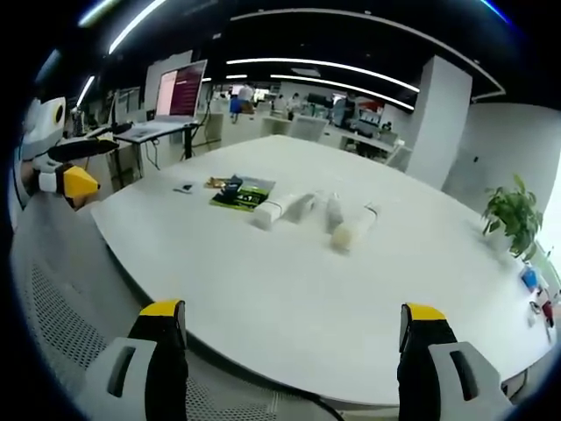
1. Which sits in front relative to the camera, pixel 264,299 or pixel 264,83?
pixel 264,299
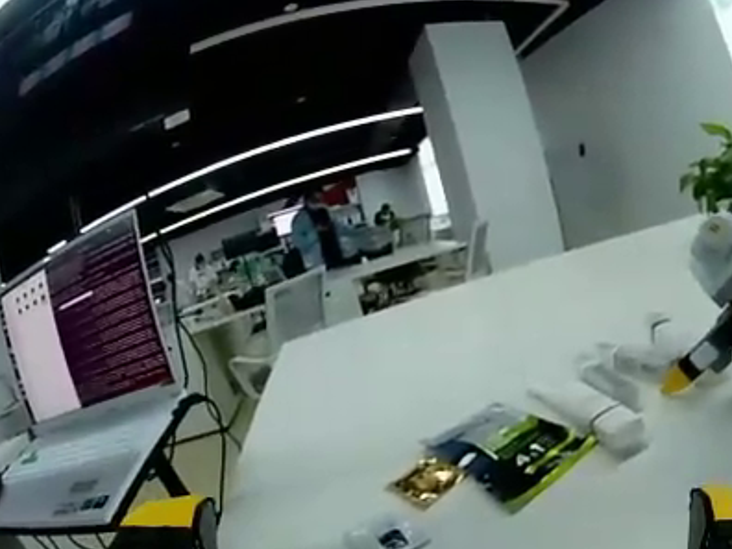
2. Which sits in front relative to the camera, pixel 620,444 or pixel 496,134?
pixel 620,444
